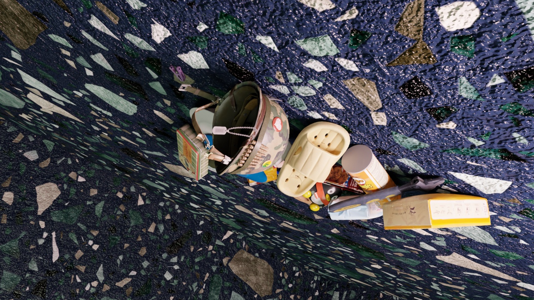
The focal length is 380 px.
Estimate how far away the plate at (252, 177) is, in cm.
110.4
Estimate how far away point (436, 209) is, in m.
0.87
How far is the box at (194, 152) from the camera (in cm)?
126.0
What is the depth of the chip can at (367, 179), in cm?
94.8
